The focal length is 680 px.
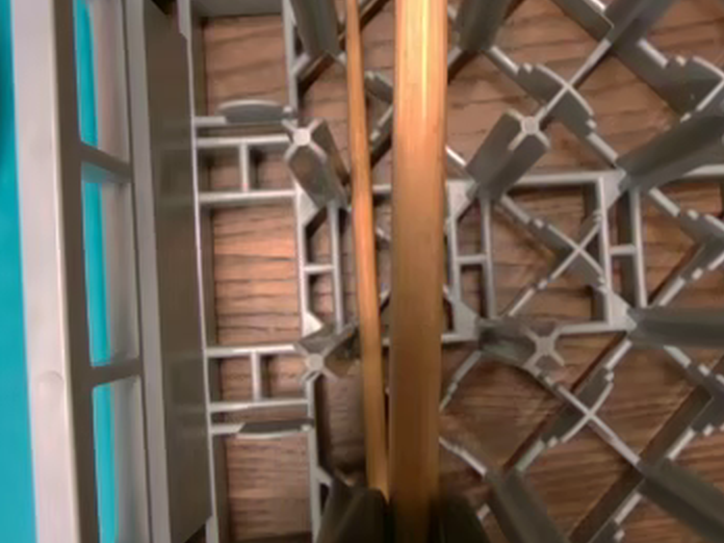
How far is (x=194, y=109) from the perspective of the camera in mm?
236

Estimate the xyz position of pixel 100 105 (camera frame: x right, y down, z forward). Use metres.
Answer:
(-0.071, -0.045, 0.189)

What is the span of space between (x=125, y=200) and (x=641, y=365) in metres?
0.180

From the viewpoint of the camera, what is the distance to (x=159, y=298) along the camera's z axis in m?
0.191

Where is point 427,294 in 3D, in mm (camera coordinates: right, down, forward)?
(9, 3, 91)

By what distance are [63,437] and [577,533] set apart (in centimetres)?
17.4

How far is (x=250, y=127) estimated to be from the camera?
237 millimetres

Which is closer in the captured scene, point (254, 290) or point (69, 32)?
point (69, 32)

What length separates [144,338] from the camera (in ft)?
0.619

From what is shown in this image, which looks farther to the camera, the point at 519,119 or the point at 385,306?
the point at 385,306

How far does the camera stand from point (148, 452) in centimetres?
18.7

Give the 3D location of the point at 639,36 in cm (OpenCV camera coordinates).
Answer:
(9.4, -7.9, 22.3)

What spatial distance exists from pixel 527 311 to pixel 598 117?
0.247 ft

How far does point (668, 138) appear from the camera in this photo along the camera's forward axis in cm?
18.5

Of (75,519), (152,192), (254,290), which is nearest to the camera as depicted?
(75,519)

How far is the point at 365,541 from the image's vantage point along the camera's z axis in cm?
7.7

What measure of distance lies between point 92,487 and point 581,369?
158 mm

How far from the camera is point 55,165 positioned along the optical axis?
150mm

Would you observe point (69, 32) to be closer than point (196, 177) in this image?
Yes

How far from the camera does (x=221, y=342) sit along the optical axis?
246 mm

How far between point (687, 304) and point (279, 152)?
15.6cm

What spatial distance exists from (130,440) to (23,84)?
9.3 cm

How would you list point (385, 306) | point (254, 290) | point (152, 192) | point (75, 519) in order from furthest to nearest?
point (254, 290) > point (385, 306) > point (152, 192) > point (75, 519)
